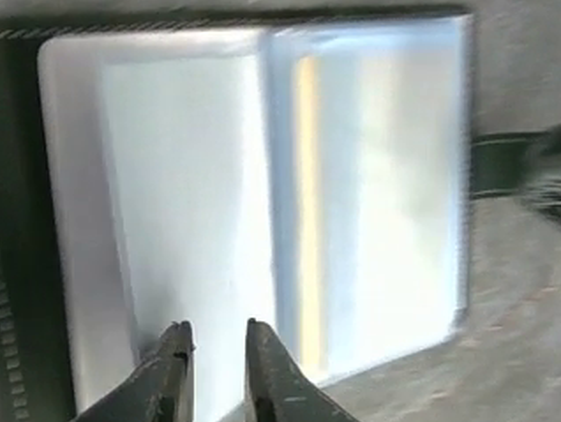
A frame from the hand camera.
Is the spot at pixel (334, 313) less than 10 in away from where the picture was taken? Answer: Yes
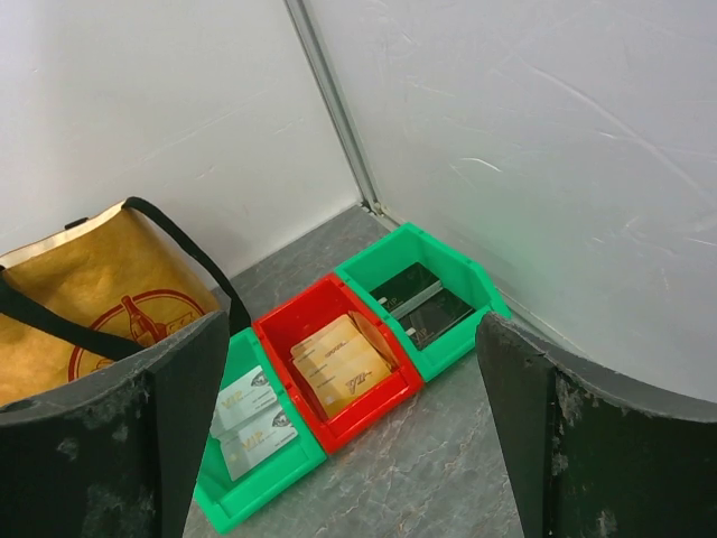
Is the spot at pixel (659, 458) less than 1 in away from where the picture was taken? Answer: No
